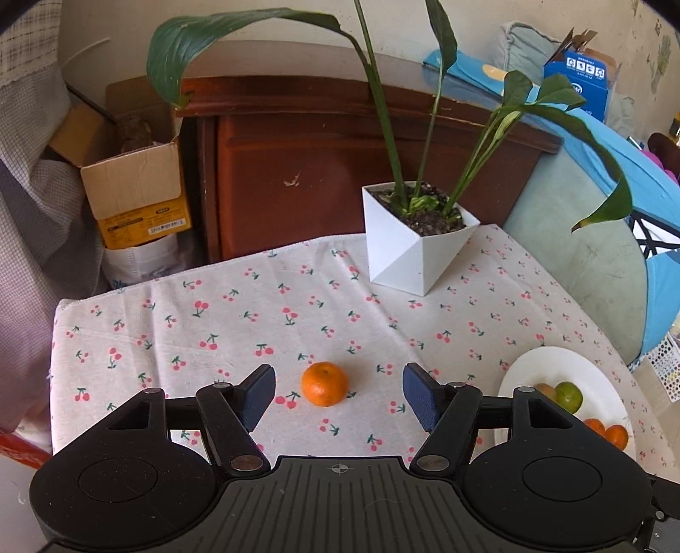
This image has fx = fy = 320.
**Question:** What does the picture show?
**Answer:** A black gripper is over a cloth-covered table with an orange citrus fruit between its fingers, a potted plant behind it and a white plate of fruit to the right.

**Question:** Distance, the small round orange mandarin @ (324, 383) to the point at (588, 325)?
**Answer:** 365 millimeters

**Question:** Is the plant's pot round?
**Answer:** No, it's angular.

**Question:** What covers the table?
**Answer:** A white cloth with a cherry print.

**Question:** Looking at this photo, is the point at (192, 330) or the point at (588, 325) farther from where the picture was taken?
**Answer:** the point at (588, 325)

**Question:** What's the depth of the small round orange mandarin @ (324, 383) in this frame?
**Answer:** 204 millimeters

